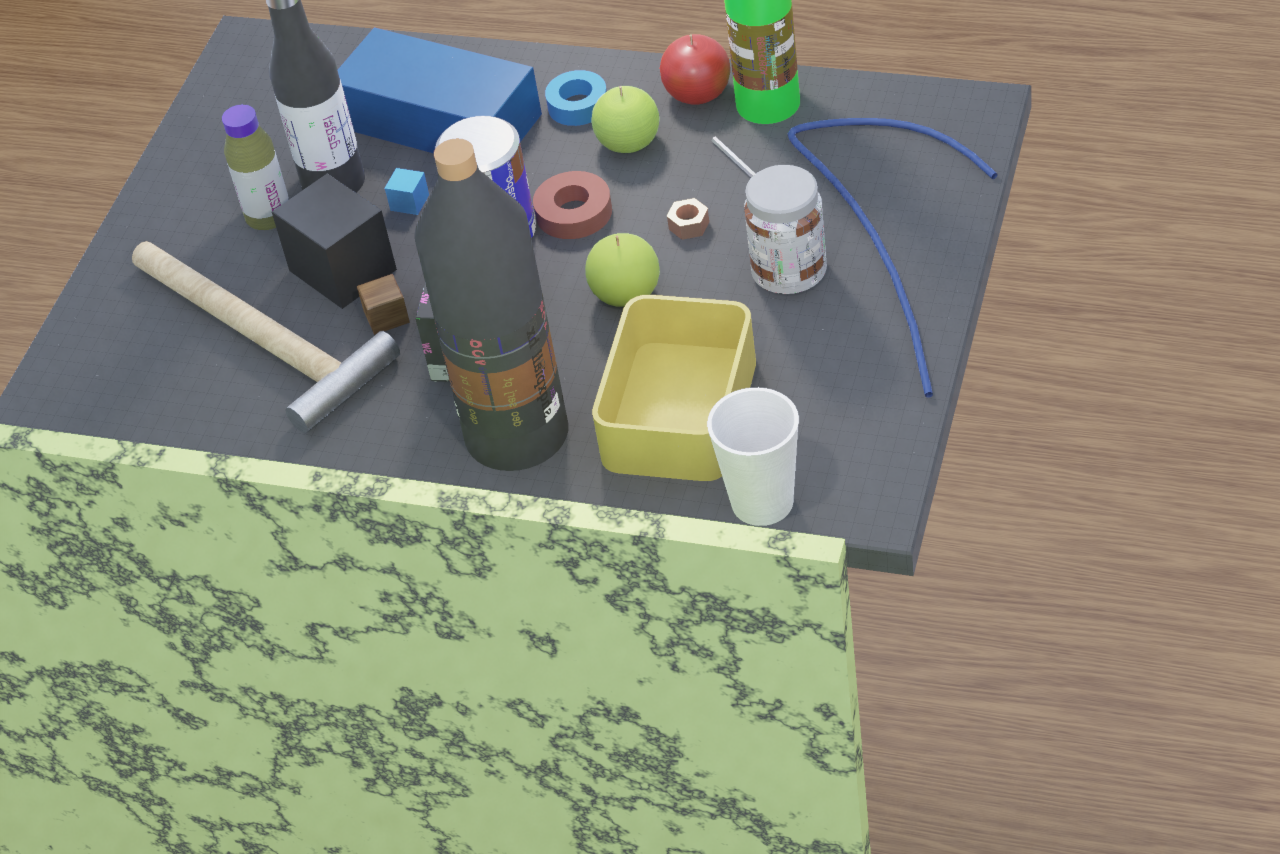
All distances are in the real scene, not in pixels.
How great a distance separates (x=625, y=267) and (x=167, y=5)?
2024 millimetres

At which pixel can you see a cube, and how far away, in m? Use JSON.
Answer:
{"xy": [383, 304], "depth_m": 2.152}

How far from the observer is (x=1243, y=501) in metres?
3.01

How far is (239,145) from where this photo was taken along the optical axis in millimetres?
2215

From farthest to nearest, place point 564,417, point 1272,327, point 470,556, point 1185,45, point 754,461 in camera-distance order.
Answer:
point 1185,45 > point 1272,327 > point 564,417 > point 754,461 > point 470,556

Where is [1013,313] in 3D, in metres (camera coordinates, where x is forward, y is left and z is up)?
(3.267, -0.491, 0.149)

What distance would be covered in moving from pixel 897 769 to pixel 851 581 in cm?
27.8

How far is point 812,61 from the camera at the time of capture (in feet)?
12.00

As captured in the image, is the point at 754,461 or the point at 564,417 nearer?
the point at 754,461

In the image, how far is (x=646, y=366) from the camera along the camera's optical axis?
2.11m

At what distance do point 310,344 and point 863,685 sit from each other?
39.26 inches

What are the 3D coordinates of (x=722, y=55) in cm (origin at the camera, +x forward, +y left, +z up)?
(230.2, -7.6, 34.4)

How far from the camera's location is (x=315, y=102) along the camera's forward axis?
7.255 feet

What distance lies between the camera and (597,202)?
2229 millimetres

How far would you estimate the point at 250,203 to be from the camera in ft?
7.41

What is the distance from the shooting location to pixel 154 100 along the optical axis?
377.2cm

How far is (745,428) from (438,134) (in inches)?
20.01

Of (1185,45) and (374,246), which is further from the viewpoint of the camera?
(1185,45)
